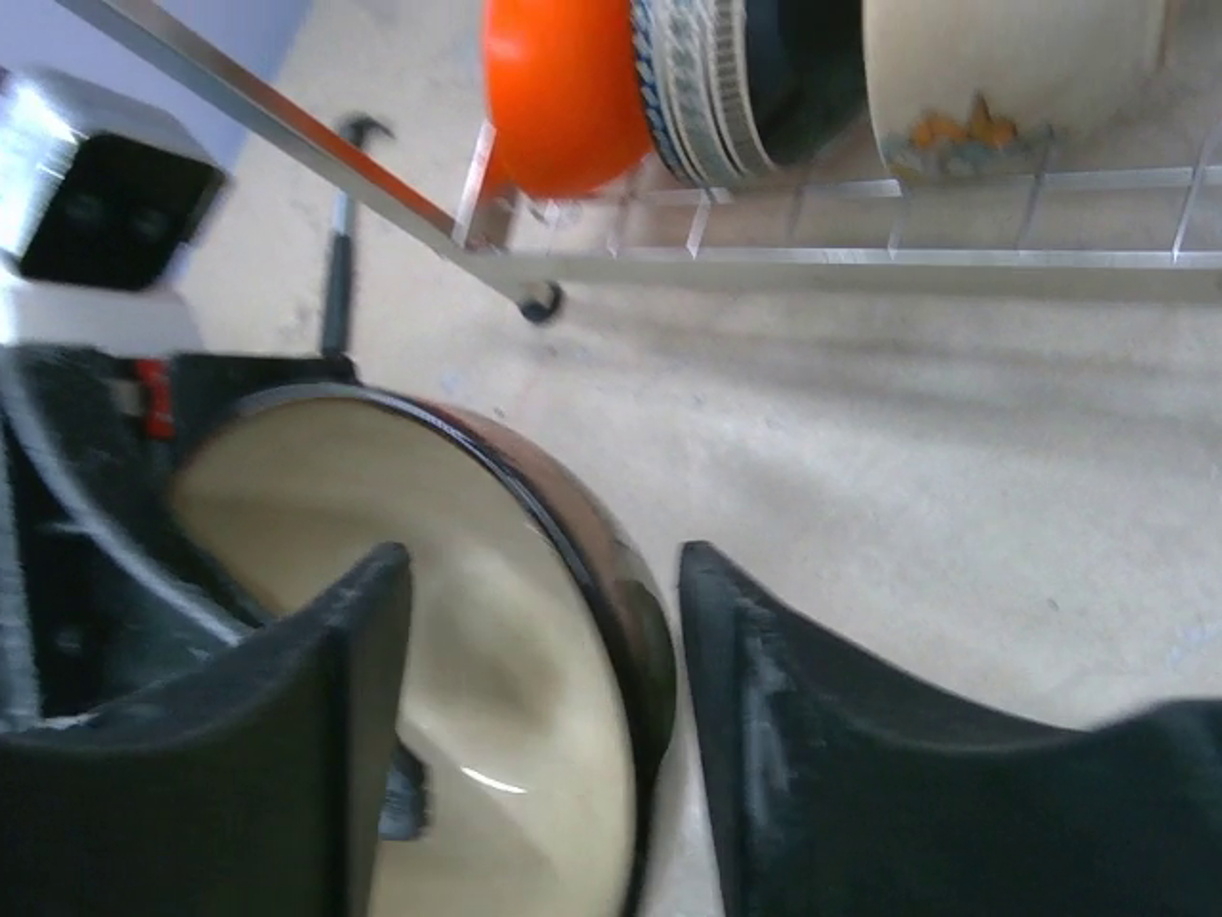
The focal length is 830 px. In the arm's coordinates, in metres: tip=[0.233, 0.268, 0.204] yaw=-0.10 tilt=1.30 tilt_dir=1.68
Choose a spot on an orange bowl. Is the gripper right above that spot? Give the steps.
Orange bowl: at (558, 42)
Where the gripper would land: (545, 556)
Error right in the picture ≈ -0.042 m
Error up in the picture ≈ 0.195 m
Picture right, in the arm's axes = (cos(yaw), sin(yaw)) = (cos(-0.10), sin(-0.10)) = (0.995, -0.100)
Picture up, in the arm's axes = (-sin(yaw), cos(yaw)) = (0.100, 0.995)
Move = error right * picture right + error up * picture up = -0.042 * (0.995, -0.100) + 0.195 * (0.100, 0.995) = (-0.022, 0.198) m
New position = tip + move = (0.233, 0.268) + (-0.022, 0.198) = (0.211, 0.466) m
Length of the move = sqrt((-0.022)^2 + 0.198^2) = 0.199 m
Lined up (within 0.02 m)? 0.199 >= 0.02, so no
